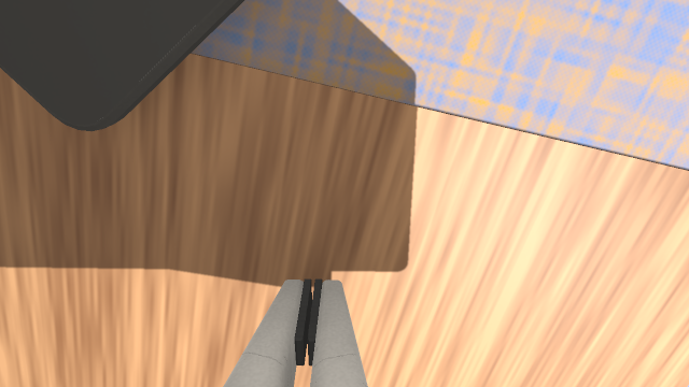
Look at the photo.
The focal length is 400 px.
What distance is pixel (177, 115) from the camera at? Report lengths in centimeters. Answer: It's roughly 10.3 centimeters from the lens.
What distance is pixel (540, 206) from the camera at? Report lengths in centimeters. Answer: It's roughly 11.2 centimeters from the lens.
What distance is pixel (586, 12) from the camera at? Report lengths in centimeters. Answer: It's roughly 9.4 centimeters from the lens.
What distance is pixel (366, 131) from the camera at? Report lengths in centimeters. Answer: It's roughly 10.4 centimeters from the lens.
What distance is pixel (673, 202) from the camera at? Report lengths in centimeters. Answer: It's roughly 11.1 centimeters from the lens.
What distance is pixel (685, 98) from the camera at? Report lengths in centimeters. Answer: It's roughly 10.1 centimeters from the lens.
